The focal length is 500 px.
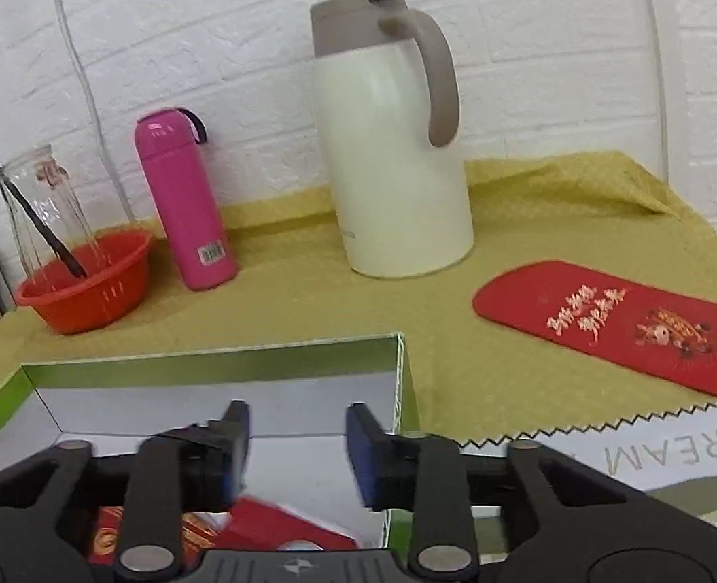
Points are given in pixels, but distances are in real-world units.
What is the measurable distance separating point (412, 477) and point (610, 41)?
527 millimetres

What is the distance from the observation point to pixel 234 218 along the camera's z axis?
1.905ft

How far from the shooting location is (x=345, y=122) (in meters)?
0.42

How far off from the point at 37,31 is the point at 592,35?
2.171 feet

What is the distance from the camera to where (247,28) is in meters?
0.48

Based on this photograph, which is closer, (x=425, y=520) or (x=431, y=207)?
(x=425, y=520)

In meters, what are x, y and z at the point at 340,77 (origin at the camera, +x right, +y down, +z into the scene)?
(-0.012, -0.182, 0.405)

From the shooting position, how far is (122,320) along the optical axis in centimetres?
50.7

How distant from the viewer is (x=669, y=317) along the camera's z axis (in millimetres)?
314

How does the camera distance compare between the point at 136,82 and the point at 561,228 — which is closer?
the point at 561,228

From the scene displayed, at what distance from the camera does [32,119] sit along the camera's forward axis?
55.2 cm

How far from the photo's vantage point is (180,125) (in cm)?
47.4

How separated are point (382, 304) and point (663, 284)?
0.24 meters

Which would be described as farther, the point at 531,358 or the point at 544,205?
the point at 544,205

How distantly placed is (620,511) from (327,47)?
42.4 centimetres

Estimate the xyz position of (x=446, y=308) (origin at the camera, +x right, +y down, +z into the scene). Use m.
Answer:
(0.071, 0.014, 0.405)

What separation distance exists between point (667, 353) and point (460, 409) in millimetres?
144

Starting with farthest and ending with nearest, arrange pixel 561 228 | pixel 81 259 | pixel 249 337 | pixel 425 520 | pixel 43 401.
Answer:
1. pixel 81 259
2. pixel 561 228
3. pixel 249 337
4. pixel 43 401
5. pixel 425 520

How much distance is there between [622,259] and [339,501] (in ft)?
1.04

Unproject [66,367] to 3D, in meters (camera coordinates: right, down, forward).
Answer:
(-0.197, 0.053, 0.300)

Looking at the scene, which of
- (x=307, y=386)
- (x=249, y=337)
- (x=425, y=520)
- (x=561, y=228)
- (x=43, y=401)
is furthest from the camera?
(x=561, y=228)

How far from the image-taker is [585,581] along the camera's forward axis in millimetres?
49

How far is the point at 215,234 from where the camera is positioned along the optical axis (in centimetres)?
52.5
